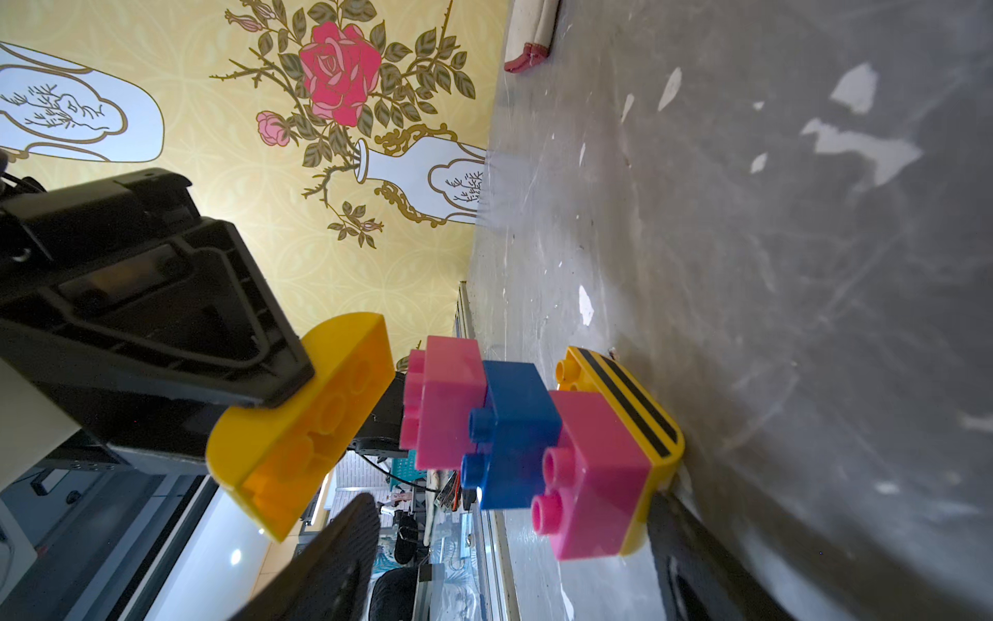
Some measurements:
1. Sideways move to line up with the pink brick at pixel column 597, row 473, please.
2.0 centimetres to the right
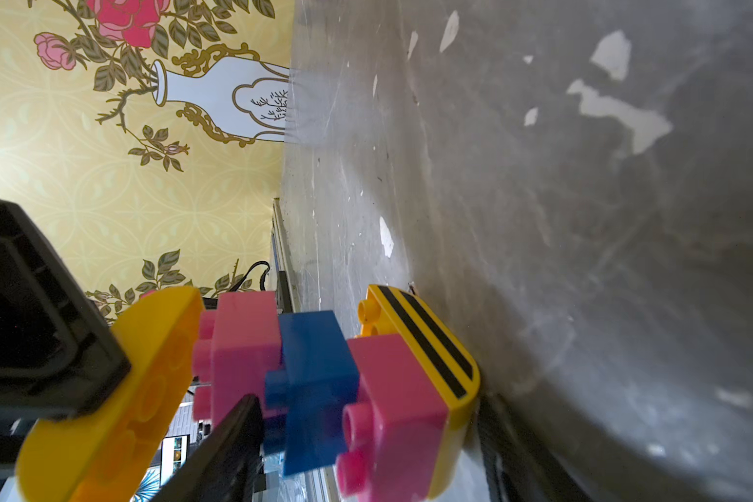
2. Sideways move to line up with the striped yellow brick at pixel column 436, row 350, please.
1.8 centimetres to the right
